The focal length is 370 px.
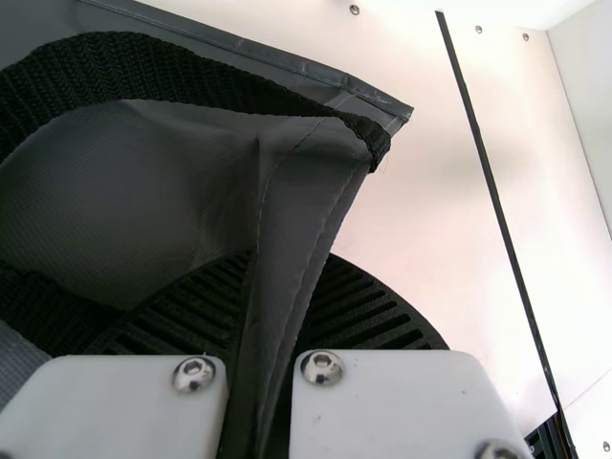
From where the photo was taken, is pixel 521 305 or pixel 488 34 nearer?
pixel 521 305

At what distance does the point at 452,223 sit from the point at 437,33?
0.290m

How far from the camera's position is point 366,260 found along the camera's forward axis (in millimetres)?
410

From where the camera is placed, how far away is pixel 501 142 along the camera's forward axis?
57.4 centimetres

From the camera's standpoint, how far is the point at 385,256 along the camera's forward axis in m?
0.424

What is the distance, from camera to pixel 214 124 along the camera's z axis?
269mm

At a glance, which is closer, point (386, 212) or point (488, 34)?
point (386, 212)

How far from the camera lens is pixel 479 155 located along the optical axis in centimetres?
54.2

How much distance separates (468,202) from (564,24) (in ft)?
1.544

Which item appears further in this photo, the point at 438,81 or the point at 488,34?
the point at 488,34

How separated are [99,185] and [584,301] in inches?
27.69

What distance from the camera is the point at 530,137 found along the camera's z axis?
2.024ft

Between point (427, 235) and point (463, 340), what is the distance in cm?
13.5

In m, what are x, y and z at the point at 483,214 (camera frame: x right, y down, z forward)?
(0.248, -0.013, 0.518)

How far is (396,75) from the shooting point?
19.34 inches

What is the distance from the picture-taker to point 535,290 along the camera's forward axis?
0.542 m

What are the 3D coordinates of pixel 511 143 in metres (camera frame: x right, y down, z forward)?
(0.324, -0.126, 0.585)

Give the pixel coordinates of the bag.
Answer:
(306, 183)
